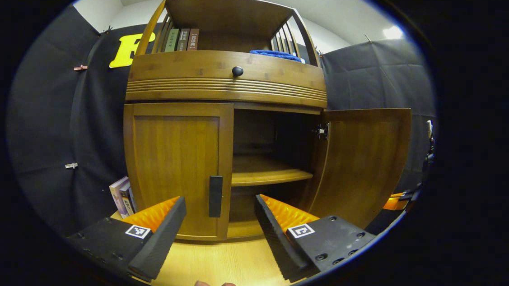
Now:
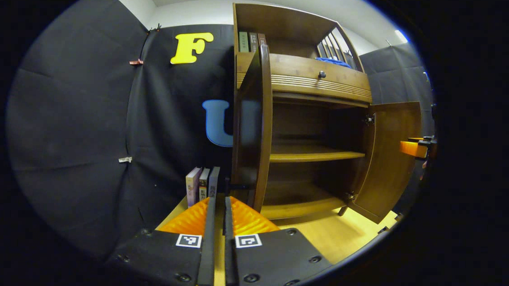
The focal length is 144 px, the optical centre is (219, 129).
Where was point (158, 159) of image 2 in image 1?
[99, 165]
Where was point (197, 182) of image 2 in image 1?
[119, 192]
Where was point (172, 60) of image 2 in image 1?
[111, 64]
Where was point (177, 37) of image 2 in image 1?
[121, 39]
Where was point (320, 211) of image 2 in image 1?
[254, 234]
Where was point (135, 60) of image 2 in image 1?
[79, 66]
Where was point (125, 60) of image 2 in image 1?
[70, 66]
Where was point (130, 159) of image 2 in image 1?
[75, 165]
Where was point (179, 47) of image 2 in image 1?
[120, 49]
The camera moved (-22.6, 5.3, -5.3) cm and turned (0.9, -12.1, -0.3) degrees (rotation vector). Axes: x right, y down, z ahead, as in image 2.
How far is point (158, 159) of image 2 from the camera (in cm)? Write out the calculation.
Same point in image 1: (99, 165)
Lens distortion: too large to triangulate
Estimated depth ≈ 86.4 cm
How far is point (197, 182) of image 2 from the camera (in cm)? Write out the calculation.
Same point in image 1: (119, 192)
Lens distortion: too large to triangulate
Estimated depth ≈ 58.3 cm
